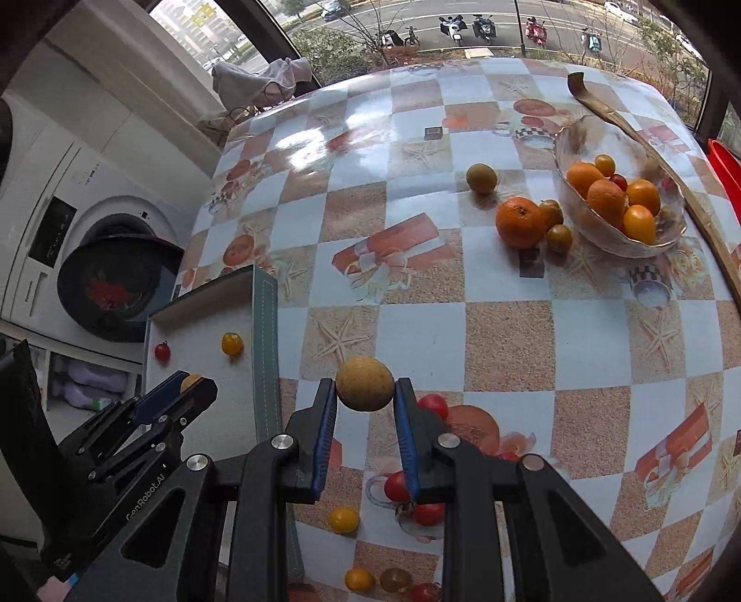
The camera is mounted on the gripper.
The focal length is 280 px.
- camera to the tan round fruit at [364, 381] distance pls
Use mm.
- I'd estimate 112 mm.
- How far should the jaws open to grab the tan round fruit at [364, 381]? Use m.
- About 0.024 m.
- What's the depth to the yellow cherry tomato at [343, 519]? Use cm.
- Depth: 16.7 cm.
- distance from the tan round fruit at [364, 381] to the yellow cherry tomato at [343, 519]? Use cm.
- Close to 13.3 cm.
